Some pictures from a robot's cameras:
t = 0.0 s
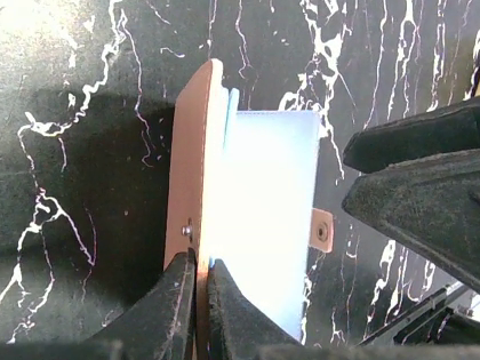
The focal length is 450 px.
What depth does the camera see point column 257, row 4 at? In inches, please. 9.1
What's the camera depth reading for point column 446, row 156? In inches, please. 5.4
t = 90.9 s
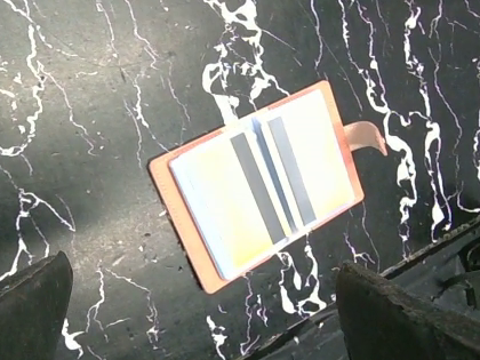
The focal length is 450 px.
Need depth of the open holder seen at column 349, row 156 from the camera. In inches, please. 14.6
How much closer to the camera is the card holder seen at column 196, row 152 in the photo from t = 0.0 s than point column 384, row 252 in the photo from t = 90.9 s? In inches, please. 10.7
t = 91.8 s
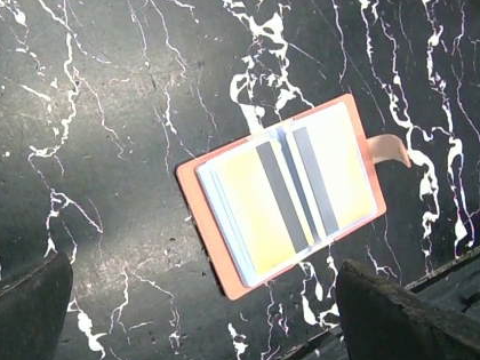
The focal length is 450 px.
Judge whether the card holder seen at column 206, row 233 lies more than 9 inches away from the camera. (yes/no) Yes
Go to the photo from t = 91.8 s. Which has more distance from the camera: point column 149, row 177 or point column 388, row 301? point column 149, row 177
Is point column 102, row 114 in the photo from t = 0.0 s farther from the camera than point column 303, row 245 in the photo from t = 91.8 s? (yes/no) No
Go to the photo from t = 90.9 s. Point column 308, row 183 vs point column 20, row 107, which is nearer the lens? point column 20, row 107
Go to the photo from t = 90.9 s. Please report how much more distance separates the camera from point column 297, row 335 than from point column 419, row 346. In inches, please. 10.9
